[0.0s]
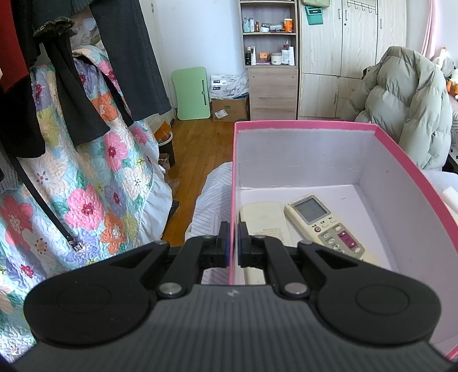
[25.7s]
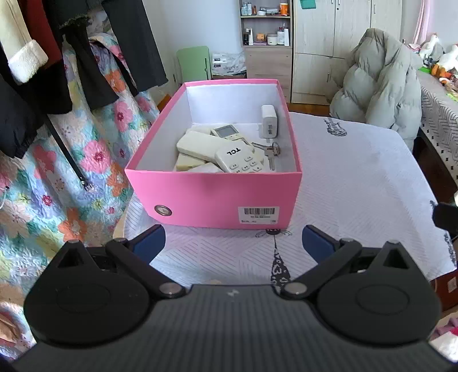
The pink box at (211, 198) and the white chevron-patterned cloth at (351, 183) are 0.252 m apart.
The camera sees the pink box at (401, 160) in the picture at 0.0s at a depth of 0.196 m.
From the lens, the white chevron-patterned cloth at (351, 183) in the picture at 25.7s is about 0.334 m away.
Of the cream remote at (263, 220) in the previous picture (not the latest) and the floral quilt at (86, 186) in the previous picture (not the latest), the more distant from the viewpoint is the floral quilt.
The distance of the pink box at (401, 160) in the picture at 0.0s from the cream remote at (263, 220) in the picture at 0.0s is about 0.189 m.
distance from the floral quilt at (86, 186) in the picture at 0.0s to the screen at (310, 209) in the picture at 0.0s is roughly 0.631 m
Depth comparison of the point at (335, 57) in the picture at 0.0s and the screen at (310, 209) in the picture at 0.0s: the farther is the point at (335, 57) in the picture at 0.0s.
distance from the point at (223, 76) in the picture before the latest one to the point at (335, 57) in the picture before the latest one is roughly 1.075 m
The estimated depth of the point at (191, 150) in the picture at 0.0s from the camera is 1.808 m.
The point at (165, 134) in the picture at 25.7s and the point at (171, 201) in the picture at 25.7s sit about 0.146 m from each other.
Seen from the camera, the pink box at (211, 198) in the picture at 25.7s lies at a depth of 0.245 m.
